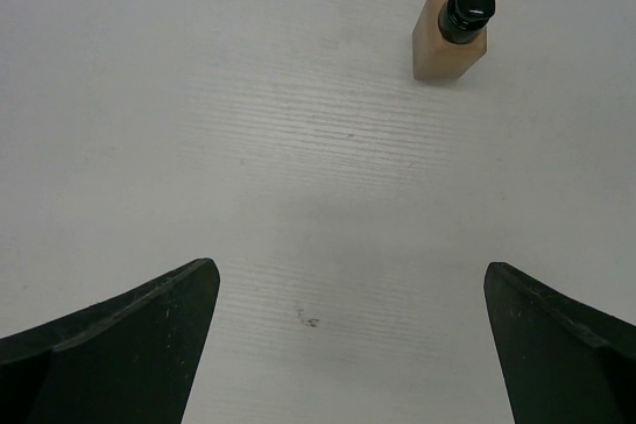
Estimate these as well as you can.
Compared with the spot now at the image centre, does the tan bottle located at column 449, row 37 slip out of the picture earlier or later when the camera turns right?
later

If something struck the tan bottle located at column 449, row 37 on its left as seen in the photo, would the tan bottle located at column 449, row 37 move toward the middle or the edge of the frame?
the edge

